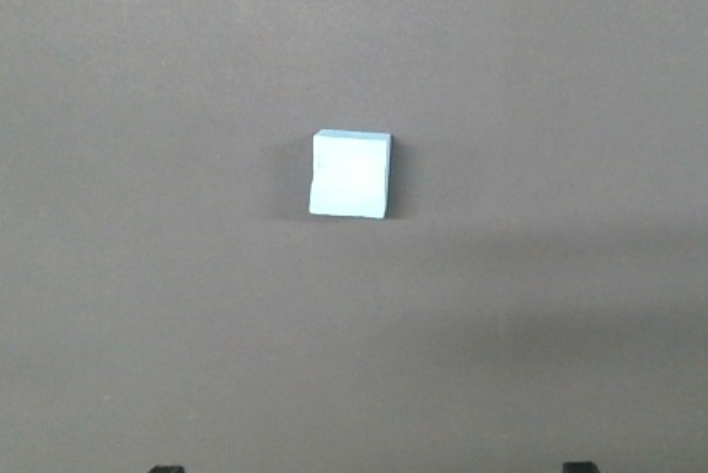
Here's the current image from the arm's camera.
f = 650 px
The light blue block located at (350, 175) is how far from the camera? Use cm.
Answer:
50.2
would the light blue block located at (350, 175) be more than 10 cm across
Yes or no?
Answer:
No.
